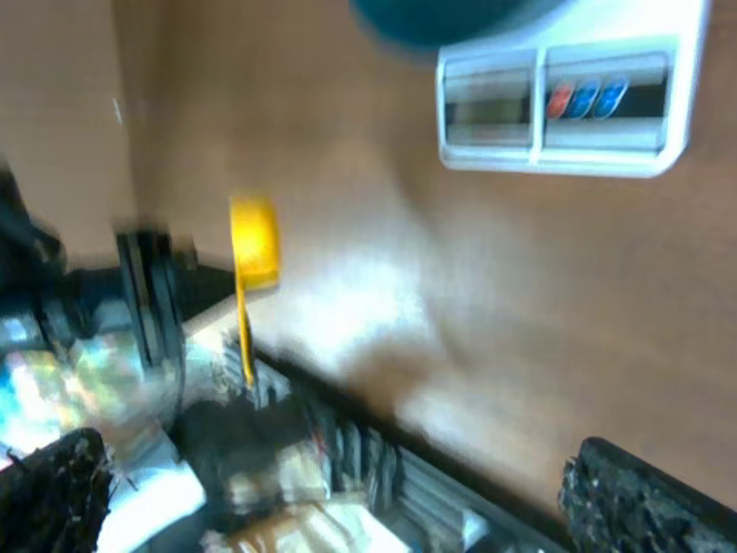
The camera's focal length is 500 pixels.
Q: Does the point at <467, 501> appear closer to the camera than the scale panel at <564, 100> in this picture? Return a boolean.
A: False
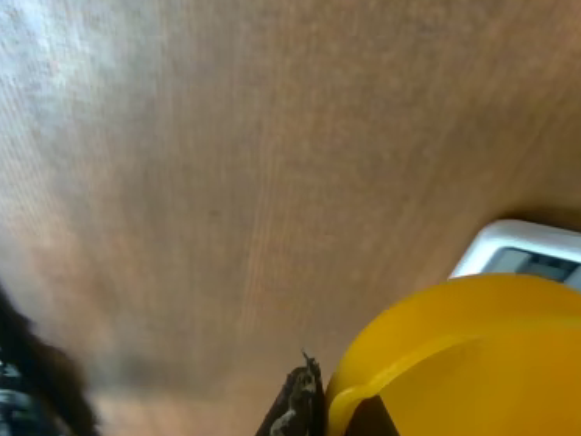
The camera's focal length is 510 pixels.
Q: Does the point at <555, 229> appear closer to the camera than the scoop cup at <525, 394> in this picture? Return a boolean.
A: False
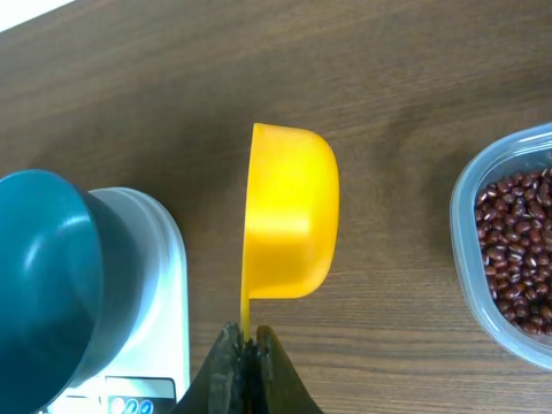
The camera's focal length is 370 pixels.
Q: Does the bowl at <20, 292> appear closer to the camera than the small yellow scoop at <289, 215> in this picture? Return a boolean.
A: False
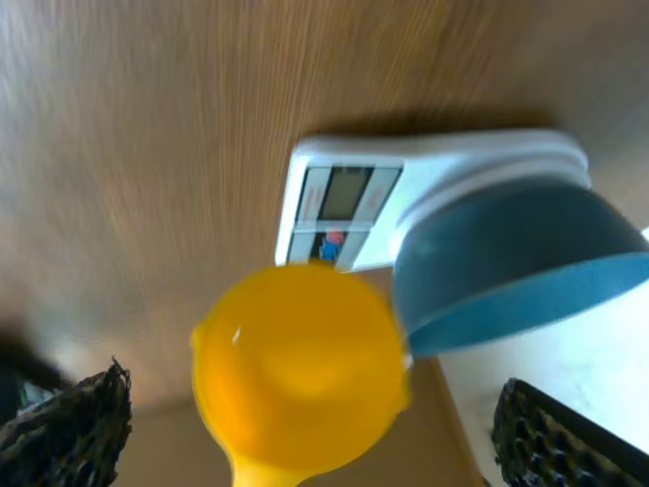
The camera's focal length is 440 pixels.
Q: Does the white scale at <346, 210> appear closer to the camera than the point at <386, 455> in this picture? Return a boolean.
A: True
